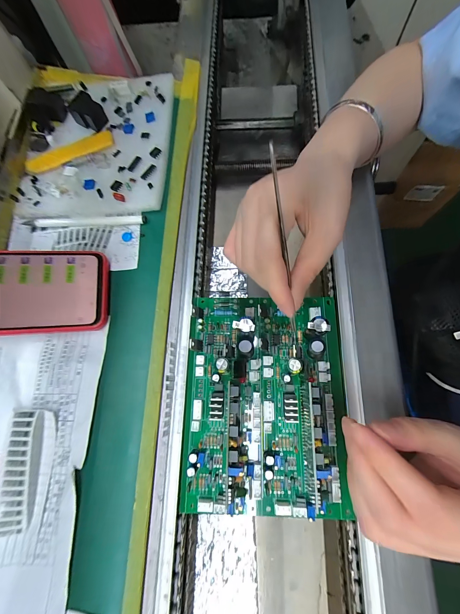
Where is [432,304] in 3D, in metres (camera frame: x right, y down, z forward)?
(0.225, -0.001, 0.288)

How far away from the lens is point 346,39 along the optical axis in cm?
48.3

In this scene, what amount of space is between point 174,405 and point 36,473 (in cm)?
12.1

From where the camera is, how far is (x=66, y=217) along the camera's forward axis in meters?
0.280

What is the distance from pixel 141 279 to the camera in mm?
260

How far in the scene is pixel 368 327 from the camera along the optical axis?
236 mm

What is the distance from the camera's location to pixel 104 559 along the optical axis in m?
0.188

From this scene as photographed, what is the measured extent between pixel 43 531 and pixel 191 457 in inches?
4.89

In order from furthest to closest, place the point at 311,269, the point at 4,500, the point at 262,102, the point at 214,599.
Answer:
1. the point at 262,102
2. the point at 214,599
3. the point at 4,500
4. the point at 311,269

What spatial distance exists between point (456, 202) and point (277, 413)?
3.550 ft

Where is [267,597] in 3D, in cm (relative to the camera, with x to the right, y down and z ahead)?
(3.9, 29.7, 25.9)

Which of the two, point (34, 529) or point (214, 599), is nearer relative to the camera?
point (34, 529)

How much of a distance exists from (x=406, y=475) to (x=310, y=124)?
16.18 inches

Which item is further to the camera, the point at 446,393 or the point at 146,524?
the point at 446,393

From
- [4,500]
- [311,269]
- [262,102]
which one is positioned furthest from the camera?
[262,102]

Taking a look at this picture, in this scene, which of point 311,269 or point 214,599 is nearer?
point 311,269

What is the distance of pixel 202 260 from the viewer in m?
0.277

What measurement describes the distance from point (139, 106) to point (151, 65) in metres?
0.335

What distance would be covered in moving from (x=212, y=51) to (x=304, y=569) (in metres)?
0.635

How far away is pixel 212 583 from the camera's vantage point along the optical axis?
0.261 meters

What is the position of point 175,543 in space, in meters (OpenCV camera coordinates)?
(-0.042, 0.182, 0.198)

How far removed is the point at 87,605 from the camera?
0.181 m

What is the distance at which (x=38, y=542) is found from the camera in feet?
0.645
